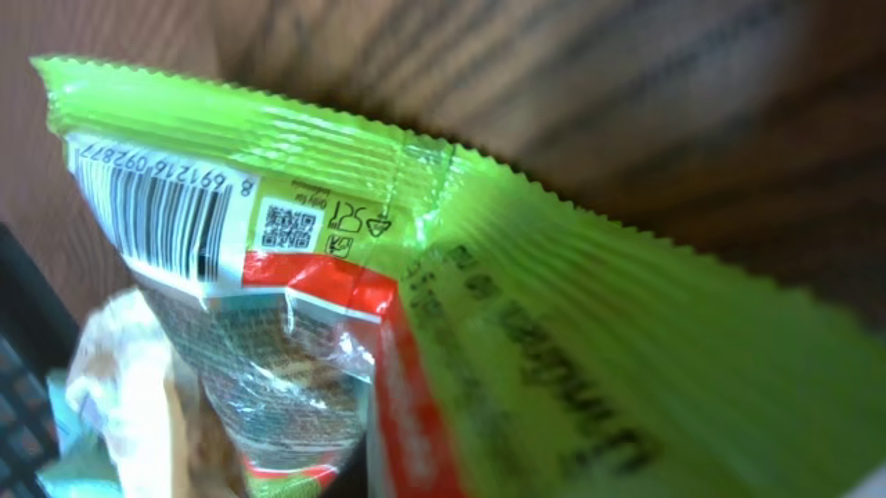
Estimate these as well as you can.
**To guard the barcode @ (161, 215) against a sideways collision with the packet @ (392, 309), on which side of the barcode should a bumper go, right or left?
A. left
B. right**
B

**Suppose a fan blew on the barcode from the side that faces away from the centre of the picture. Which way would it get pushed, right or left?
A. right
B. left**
A

